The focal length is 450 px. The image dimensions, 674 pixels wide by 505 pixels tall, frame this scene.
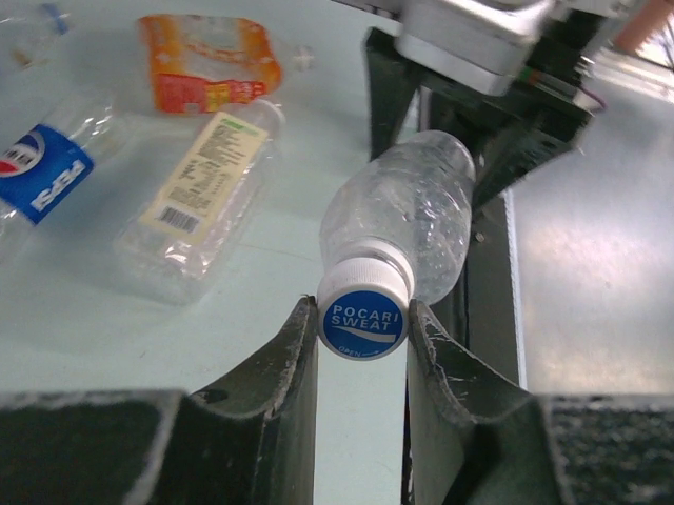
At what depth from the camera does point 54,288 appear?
41.8cm

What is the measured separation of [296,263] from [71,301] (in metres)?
0.20

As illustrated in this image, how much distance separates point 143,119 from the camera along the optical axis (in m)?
0.51

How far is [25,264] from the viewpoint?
1.386ft

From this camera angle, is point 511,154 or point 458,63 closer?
point 458,63

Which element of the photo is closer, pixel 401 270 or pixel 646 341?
pixel 401 270

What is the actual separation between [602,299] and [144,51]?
593 millimetres

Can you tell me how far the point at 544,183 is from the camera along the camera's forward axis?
0.60 m

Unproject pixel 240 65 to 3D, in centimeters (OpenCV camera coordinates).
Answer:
(-10.7, -21.0, 51.8)

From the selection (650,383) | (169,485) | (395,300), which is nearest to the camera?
(169,485)

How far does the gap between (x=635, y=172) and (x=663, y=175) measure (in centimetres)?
5.9

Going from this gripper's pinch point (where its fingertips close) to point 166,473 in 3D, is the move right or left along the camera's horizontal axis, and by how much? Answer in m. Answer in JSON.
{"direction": "left", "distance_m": 0.022}

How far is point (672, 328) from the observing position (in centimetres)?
54.2

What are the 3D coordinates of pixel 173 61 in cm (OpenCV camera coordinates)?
(-16.3, -19.2, 46.9)

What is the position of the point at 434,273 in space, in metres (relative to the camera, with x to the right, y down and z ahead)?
(0.040, 0.008, 0.180)

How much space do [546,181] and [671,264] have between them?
213 millimetres

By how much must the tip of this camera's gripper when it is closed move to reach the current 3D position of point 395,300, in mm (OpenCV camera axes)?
(7, -4, -13)

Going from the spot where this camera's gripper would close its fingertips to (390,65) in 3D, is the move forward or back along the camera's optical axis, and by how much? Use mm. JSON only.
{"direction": "forward", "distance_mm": 54}

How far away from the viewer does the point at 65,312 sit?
16.17 inches

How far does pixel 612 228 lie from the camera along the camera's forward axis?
0.60 m

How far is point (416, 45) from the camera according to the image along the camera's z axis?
14.9 centimetres

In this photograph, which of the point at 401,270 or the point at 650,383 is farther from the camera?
the point at 650,383

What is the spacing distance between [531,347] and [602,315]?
120 millimetres

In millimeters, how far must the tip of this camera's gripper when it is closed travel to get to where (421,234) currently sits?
43

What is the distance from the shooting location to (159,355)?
1.348 ft

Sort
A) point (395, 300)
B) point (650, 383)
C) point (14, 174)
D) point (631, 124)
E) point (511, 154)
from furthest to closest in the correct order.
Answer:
point (631, 124) → point (650, 383) → point (14, 174) → point (511, 154) → point (395, 300)

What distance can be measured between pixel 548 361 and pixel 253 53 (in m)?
0.48
